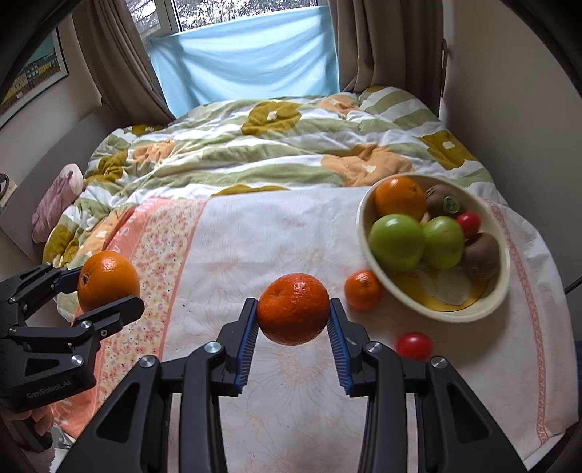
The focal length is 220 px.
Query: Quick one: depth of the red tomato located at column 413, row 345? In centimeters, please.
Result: approx. 15.1 cm
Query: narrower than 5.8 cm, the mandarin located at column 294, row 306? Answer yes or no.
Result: yes
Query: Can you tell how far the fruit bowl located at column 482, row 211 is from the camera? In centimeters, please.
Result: approx. 21.0 cm
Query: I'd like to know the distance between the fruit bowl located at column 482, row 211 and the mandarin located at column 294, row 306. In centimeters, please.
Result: approx. 28.3 cm
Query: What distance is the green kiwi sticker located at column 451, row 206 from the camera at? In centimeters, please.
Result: approx. 20.3 cm
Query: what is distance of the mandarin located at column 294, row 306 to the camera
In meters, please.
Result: approx. 0.098 m
